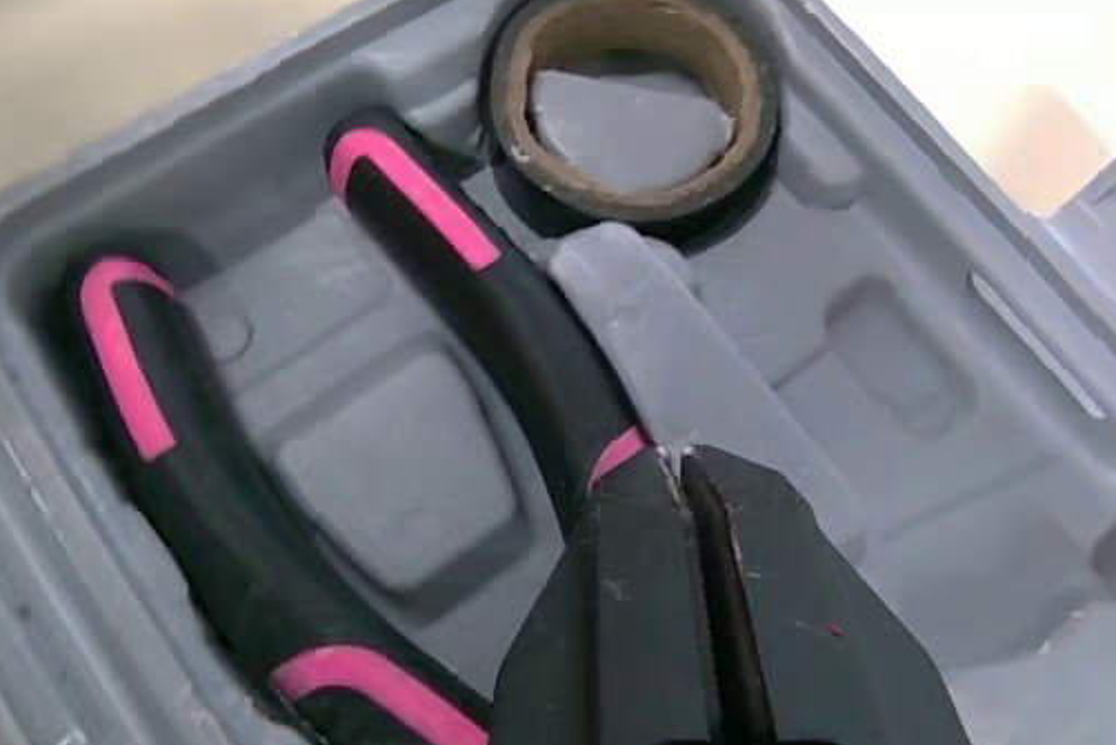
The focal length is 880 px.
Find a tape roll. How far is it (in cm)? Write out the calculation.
Pixel: (634, 203)
Endpoints: (531, 4), (723, 196)
Span in pixels = √((723 - 531)² + (196 - 4)²) = 272 px
Real span ≈ 3.8 cm
Distance from the camera = focal length × real span / span in pixels = 880 × 3.8 / 272 = 12.3 cm
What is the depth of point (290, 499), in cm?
10.9
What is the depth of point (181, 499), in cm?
9.7
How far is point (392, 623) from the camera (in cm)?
10.5
